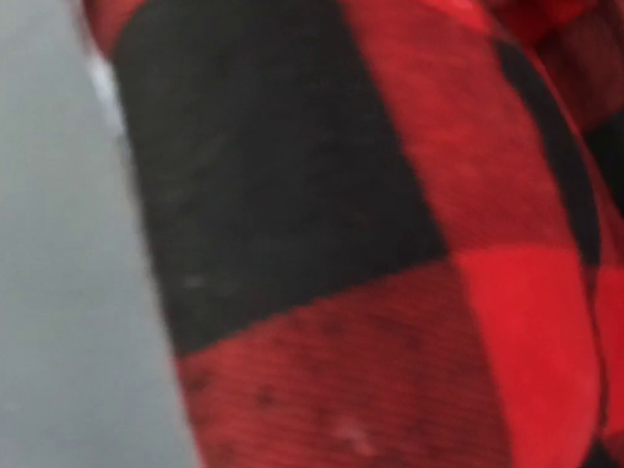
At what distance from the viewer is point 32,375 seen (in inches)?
10.59

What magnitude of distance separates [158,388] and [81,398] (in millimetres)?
42

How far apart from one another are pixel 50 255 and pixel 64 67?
86 mm

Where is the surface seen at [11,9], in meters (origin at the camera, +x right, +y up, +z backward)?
(-0.154, 0.114, -0.292)

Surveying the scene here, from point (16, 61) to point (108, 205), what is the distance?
0.099 metres

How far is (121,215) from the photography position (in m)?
0.254

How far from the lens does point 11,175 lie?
0.927 ft

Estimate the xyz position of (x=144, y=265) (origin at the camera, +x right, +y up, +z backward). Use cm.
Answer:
(-6.8, -1.3, -24.8)

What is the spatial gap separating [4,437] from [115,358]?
84 mm

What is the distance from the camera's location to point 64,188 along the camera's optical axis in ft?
0.879

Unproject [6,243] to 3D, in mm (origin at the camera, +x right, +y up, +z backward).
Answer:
(-145, -4, -280)

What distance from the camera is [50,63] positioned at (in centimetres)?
27.7

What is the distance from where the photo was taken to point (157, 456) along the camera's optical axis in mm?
240

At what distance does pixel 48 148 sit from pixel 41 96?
2.7cm

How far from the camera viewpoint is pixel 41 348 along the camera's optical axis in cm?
26.8

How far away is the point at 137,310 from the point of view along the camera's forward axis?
24.7 cm

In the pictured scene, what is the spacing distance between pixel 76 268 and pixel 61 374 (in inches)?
1.86

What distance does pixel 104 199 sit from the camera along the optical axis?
0.258m
